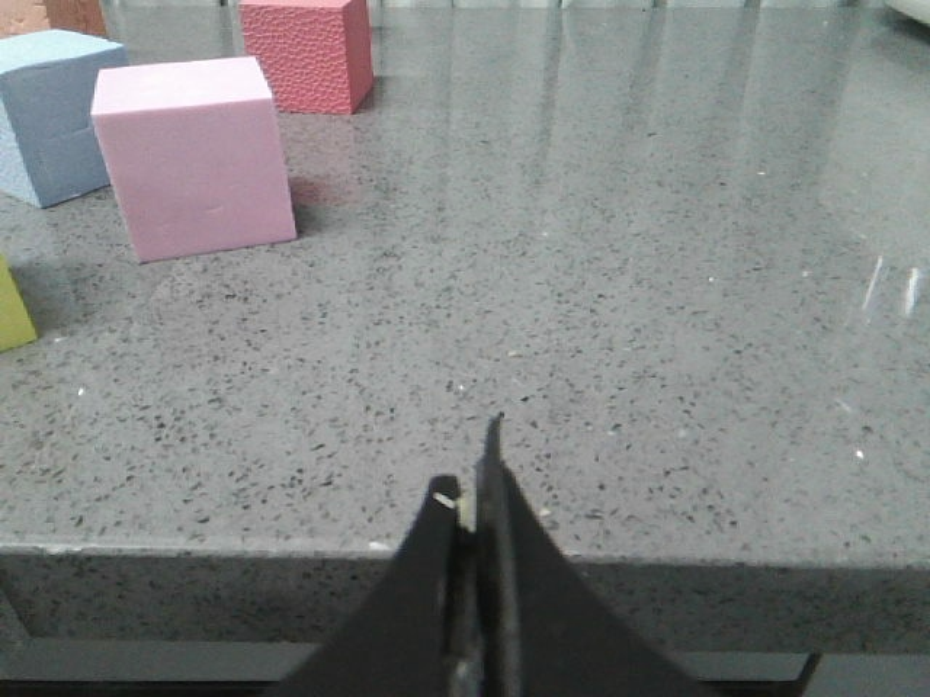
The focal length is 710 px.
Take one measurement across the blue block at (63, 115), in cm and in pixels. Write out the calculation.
True span: about 8.5 cm
Endpoints: (63, 31), (63, 201)
Span in pixels = 201 - 31 = 170 px
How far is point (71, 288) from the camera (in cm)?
26.9
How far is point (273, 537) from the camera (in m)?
0.17
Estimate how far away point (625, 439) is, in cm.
20.2
